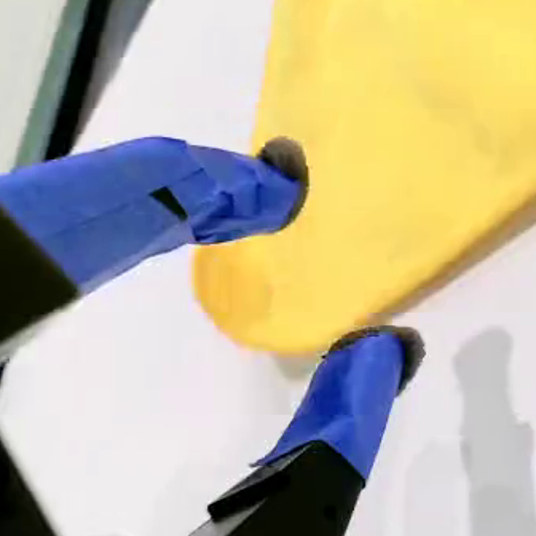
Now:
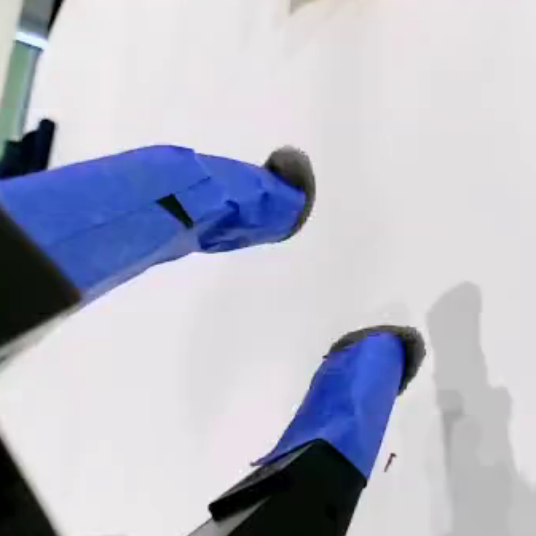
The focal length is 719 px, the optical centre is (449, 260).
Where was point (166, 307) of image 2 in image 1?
[94, 517]
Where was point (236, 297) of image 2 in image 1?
[166, 500]
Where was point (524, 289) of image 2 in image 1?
[428, 466]
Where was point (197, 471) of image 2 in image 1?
out of view
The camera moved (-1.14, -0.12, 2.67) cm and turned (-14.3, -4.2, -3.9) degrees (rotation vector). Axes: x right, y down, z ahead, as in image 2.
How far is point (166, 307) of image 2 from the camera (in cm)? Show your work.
Match in image 1: (94, 517)
Lens distortion: small
Corrected for the turn = (94, 517) rotated by (14.3, 4.2, 3.9) degrees = (164, 302)
Shift in y = 302 - 307 = -5 px, too small to triangulate
Estimated depth ≈ 34.1 cm
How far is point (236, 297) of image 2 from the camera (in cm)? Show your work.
Match in image 1: (166, 500)
Lens distortion: small
Corrected for the turn = (166, 500) rotated by (14.3, 4.2, 3.9) degrees = (228, 292)
Shift in x = 228 - 236 = -8 px, too small to triangulate
Estimated depth ≈ 28.9 cm
